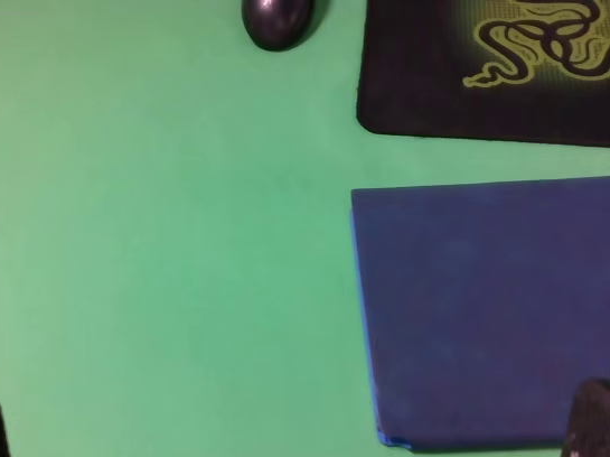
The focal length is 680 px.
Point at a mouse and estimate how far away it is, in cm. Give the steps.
Position in the image: (277, 22)
Edges: (244, 25), (309, 25)
Size in pixels = 309 - 244 = 65 px
Physical size: about 4.9 cm
Depth = focal length * physical size / size in pixels = 680 * 4.9 / 65 = 51.3 cm
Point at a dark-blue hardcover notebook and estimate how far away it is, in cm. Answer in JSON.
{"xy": [485, 279], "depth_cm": 39.0}
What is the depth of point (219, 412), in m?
0.37
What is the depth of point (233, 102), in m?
0.49
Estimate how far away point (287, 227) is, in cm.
43.0
